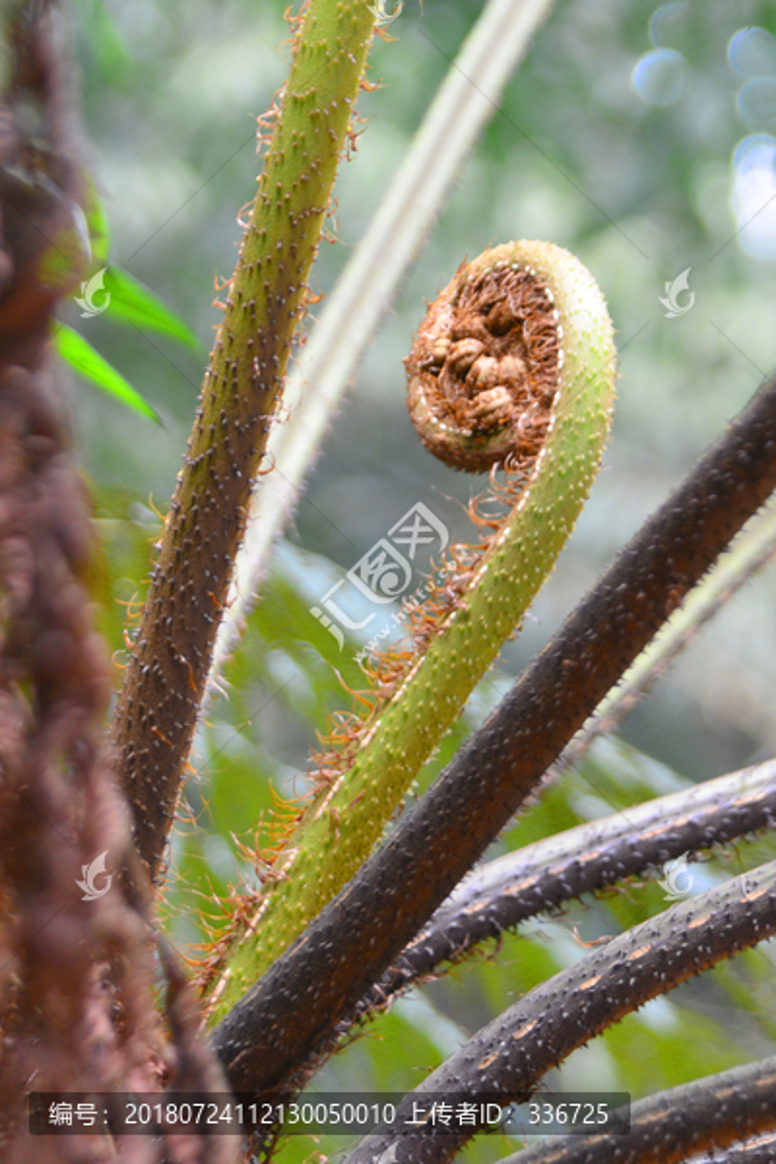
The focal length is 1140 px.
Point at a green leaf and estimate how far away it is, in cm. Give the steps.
Location: (99, 371)
Opposite edges: (57, 332), (160, 423)
Size in the image = √((160 - 57)² + (423 - 332)²) = 137 px
Actual size ≈ 4.5 cm
Distance from the camera = focal length · actual size / size in the image = 1140 · 4.5 / 137 = 37.4 cm
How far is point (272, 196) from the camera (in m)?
0.232
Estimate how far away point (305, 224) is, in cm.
23.1
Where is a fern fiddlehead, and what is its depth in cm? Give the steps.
Location: (549, 452)
Opposite edges: (218, 1017), (573, 260)
Size in the image = √((573 - 218)² + (1017 - 260)²) = 836 px
Actual size ≈ 19.5 cm
Distance from the camera = focal length · actual size / size in the image = 1140 · 19.5 / 836 = 26.6 cm
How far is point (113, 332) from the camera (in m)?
0.505
